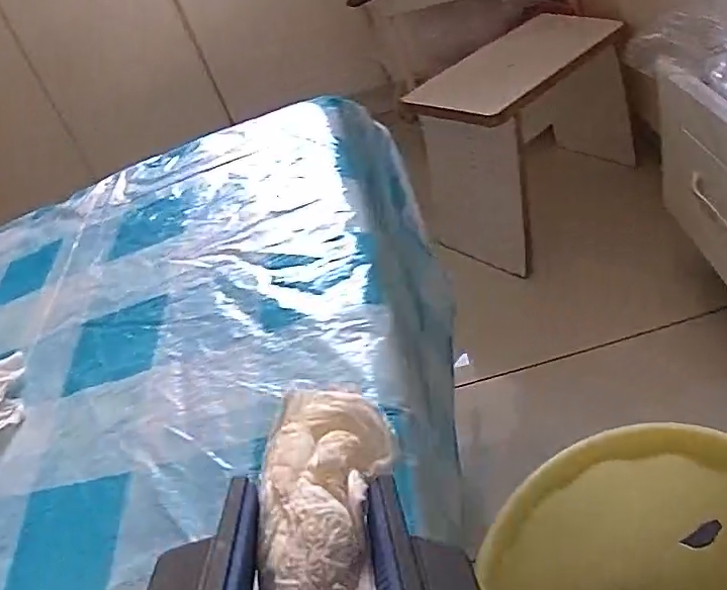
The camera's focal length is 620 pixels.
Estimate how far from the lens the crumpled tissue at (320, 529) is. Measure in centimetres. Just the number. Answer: 10.1
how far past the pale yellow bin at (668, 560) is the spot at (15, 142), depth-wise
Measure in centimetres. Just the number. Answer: 88.1
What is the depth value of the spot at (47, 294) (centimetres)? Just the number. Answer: 36.2
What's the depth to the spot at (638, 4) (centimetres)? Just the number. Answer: 79.6
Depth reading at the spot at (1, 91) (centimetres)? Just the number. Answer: 121.6
